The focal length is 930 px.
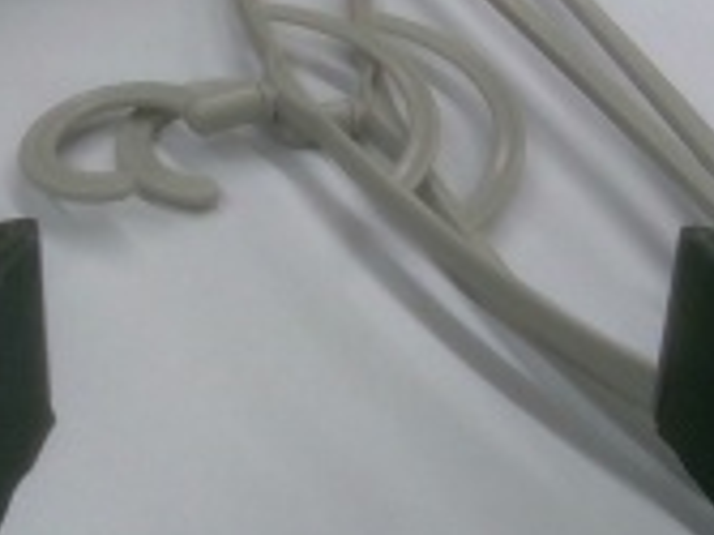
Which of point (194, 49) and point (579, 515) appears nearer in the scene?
point (579, 515)

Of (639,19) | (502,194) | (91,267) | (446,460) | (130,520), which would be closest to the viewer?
(130,520)

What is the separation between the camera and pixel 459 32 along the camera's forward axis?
1.230 feet

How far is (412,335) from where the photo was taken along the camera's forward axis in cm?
26.6

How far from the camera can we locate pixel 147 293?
0.870 feet

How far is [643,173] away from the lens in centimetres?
32.5

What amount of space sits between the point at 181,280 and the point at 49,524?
8.1 cm

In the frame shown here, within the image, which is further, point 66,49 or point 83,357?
point 66,49

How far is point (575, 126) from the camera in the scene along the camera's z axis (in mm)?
339

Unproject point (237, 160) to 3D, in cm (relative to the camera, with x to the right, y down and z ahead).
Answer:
(-4.1, -3.6, 30.9)

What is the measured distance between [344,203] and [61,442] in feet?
0.39

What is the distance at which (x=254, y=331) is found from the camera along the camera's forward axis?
10.24 inches

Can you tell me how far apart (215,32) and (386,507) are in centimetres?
20.9

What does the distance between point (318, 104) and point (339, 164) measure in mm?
29

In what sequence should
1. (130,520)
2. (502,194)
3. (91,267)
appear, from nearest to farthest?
(130,520) → (91,267) → (502,194)

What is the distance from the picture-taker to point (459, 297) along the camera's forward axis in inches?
10.95

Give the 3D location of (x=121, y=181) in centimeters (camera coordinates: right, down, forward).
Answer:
(-7.3, -2.7, 28.4)

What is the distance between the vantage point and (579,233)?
0.30m

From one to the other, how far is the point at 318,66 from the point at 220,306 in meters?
0.12

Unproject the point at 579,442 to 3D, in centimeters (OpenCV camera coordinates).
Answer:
(5.6, 4.5, 24.8)

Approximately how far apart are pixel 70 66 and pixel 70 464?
16.9cm

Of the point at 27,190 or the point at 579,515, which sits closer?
the point at 579,515

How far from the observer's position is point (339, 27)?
0.34m
